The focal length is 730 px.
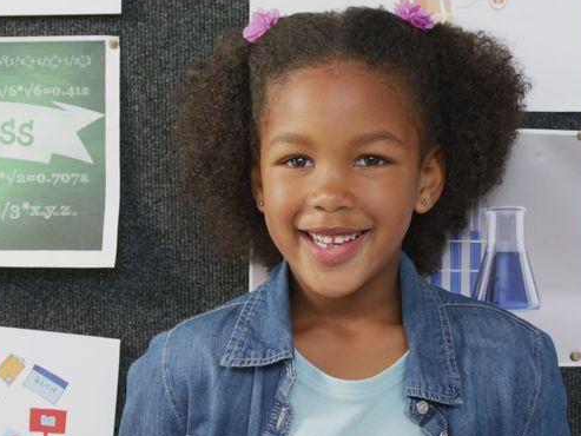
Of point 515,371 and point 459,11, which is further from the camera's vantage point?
point 459,11

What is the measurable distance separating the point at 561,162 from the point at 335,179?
13.0 inches

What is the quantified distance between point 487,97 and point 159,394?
42cm

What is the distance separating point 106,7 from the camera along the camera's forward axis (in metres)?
0.79

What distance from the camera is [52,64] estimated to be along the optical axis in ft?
2.61

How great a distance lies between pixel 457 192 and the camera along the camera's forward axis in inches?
28.8

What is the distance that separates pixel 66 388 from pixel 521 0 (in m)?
0.64

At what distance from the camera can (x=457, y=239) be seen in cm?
78

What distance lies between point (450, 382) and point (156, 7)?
0.50m

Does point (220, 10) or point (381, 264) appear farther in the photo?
point (220, 10)

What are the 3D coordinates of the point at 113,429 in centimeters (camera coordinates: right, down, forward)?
(-19, 23, 78)

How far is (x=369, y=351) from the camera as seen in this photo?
0.64 meters

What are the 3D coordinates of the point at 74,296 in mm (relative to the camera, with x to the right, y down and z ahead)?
(-237, 87, 801)

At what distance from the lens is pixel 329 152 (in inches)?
22.9

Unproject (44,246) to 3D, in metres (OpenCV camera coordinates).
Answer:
(-0.27, 0.03, 0.79)

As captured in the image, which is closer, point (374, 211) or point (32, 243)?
point (374, 211)

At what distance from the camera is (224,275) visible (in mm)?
796

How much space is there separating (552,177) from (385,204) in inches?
11.1

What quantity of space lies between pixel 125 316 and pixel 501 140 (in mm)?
439

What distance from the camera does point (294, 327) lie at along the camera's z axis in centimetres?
66

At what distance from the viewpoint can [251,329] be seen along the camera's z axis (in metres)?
0.64
